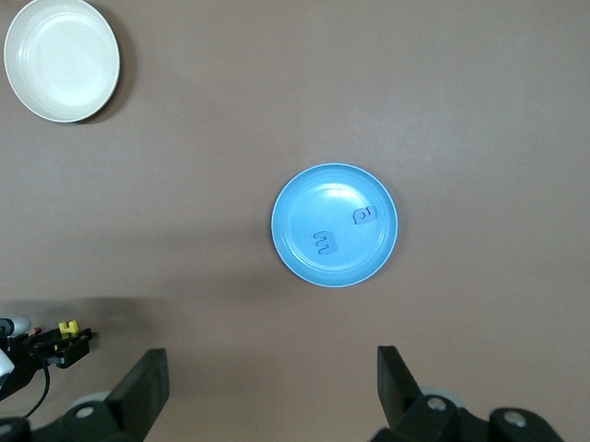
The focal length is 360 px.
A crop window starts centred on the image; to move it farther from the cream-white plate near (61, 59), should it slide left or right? right
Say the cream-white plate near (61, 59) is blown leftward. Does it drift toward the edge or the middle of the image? the edge
